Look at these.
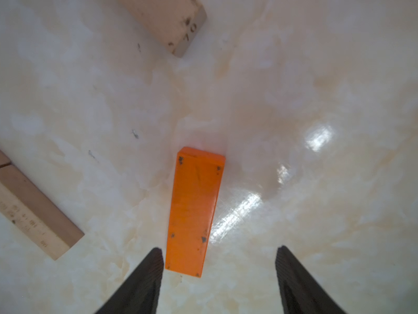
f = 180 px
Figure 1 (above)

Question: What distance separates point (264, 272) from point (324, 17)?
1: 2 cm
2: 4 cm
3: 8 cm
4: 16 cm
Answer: 4

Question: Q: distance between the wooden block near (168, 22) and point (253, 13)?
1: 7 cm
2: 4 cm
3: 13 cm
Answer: 2

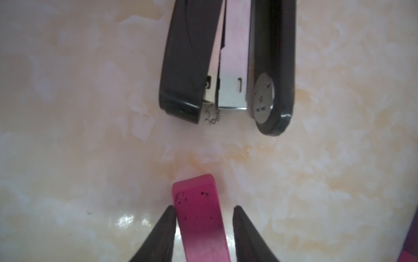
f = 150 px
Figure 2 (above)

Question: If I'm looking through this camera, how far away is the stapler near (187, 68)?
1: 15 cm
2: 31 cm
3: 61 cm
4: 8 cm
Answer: 4

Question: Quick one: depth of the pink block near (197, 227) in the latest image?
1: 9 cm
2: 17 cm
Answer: 1

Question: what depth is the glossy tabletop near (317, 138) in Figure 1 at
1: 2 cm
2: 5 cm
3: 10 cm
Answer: 3

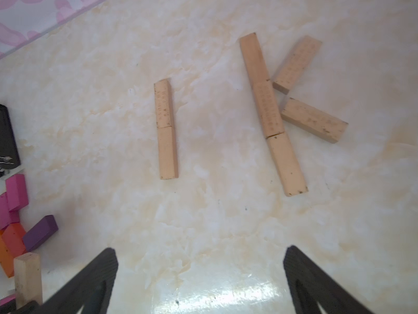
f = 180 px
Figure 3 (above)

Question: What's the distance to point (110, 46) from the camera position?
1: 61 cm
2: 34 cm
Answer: 2

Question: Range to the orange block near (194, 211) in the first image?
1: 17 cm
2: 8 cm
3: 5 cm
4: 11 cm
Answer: 4

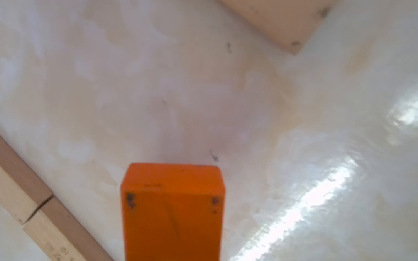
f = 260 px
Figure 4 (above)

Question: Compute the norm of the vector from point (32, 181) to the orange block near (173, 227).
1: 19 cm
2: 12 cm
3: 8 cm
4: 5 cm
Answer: 2

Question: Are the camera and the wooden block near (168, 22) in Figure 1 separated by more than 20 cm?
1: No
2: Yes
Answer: 1

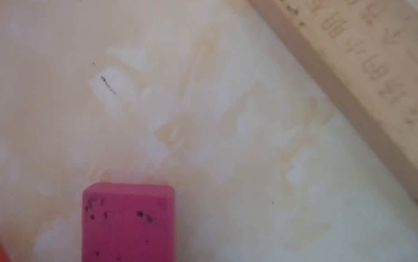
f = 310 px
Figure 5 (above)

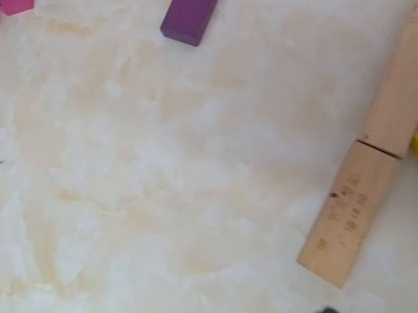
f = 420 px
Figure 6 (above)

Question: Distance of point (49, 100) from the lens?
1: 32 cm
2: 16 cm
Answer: 1

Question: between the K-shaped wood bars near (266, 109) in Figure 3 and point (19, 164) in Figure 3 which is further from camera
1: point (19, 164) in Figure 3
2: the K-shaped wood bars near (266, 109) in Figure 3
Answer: 1

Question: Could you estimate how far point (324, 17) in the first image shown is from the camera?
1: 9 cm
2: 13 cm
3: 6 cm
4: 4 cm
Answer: 1

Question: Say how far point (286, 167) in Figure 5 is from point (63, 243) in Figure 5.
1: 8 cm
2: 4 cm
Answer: 1

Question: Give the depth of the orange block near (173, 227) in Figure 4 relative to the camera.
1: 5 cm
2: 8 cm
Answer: 2

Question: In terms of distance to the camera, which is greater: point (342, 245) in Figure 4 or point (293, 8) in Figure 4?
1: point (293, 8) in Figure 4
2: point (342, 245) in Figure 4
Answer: 2

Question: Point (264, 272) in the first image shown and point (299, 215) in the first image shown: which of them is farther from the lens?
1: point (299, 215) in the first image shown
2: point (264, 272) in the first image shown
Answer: 2

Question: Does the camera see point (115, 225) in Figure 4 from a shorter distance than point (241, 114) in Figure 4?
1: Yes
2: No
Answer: 2

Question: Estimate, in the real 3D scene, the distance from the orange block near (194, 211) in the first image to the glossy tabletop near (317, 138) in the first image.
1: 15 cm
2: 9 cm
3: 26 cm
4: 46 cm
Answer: 2

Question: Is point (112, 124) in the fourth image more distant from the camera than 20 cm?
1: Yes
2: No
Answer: 2

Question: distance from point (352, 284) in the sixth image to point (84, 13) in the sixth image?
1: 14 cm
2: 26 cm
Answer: 2

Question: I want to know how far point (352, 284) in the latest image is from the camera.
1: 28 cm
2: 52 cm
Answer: 1

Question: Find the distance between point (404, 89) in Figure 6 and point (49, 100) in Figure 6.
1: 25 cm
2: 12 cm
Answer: 1

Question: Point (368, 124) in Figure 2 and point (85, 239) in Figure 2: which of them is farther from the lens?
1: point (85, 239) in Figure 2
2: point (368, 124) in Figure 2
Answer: 2

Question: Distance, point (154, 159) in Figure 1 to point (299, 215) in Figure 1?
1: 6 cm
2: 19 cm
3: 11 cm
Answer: 3

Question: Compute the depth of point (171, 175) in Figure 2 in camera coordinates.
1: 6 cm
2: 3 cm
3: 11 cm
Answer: 3

